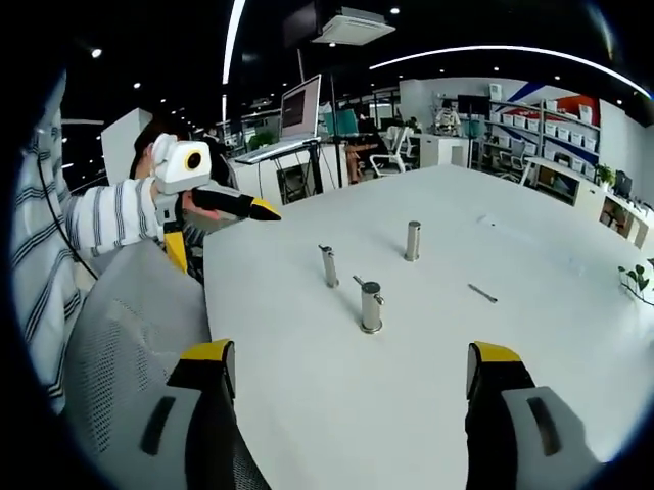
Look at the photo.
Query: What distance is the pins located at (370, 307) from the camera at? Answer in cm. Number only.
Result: 21.4
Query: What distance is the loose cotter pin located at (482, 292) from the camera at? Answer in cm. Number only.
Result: 25.7
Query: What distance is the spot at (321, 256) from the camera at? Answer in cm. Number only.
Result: 38.0
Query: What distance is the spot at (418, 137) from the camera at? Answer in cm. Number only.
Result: 314.2
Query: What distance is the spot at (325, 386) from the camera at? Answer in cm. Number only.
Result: 18.3
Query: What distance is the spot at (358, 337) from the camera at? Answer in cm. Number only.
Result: 23.2
